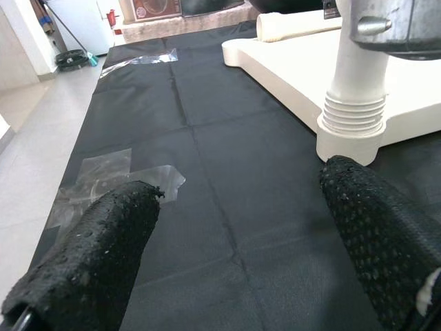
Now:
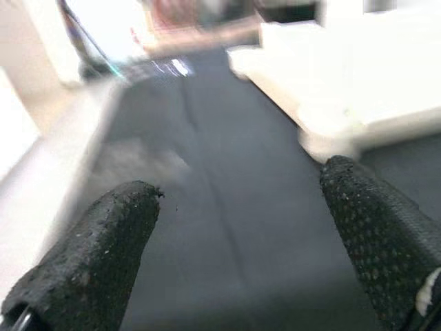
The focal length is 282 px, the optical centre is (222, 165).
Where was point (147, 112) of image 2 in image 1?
[131, 106]
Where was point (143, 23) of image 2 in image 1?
[124, 10]
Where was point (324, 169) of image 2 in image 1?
on the gripper
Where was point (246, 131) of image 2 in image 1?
[246, 129]
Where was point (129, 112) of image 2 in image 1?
[111, 106]
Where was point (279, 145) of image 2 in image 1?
[286, 147]
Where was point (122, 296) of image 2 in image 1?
on the gripper
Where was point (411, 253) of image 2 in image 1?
on the gripper
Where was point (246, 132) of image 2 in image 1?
[246, 130]
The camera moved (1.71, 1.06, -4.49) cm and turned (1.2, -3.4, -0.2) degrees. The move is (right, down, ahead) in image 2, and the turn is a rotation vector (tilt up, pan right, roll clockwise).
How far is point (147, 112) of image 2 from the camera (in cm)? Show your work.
In image 1: (131, 106)
Lens distortion: small
Corrected for the turn = (131, 106) rotated by (-1.2, 3.4, 0.2) degrees = (150, 113)
Parallax in x = 150 - 147 = 3 px, too small to triangulate
Depth ≈ 48.8 cm
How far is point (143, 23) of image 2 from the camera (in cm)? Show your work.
In image 1: (124, 10)
Lens distortion: small
Corrected for the turn = (124, 10) rotated by (-1.2, 3.4, 0.2) degrees = (144, 20)
Parallax in y = 20 - 23 = -3 px, too small to triangulate
Depth ≈ 115.7 cm
